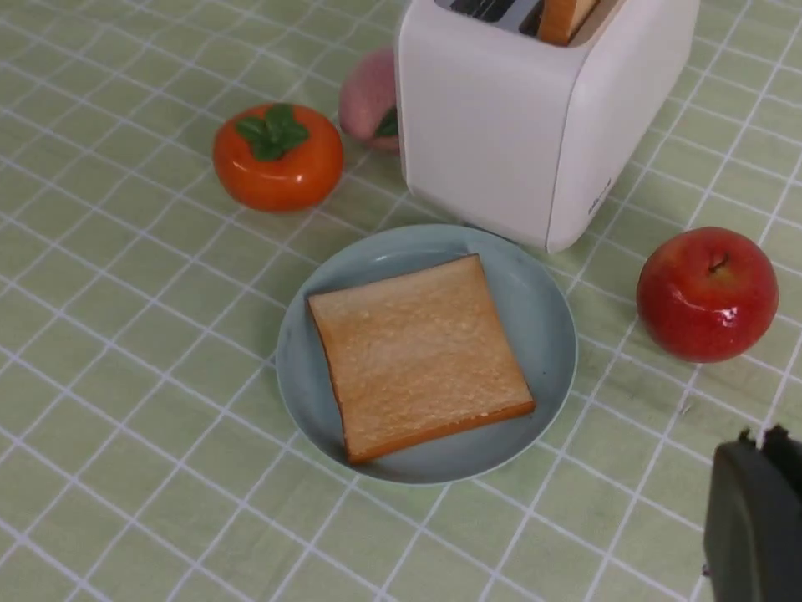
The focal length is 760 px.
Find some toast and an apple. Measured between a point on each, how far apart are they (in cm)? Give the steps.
Toast: at (430, 383), depth ≈ 44.0 cm
Apple: at (708, 278), depth ≈ 43.2 cm
Gap in the image plane ≈ 17.0 cm
Depth gap = 44.0 - 43.2 = 0.8 cm
Total distance = √(gap in the image plane² + depth gap²) = √(17.0² + 0.8²) = 17.0 cm
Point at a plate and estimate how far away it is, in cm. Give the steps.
Location: (403, 249)
Opposite edges: (279, 383), (574, 324)
Size in pixels = √((574 - 279)² + (383 - 324)²) = 301 px
Real size ≈ 18.8 cm
Depth = focal length · real size / size in pixels = 760 · 18.8 / 301 = 47.5 cm
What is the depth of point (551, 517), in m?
0.431
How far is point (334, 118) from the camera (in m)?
0.612
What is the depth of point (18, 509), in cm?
44.5
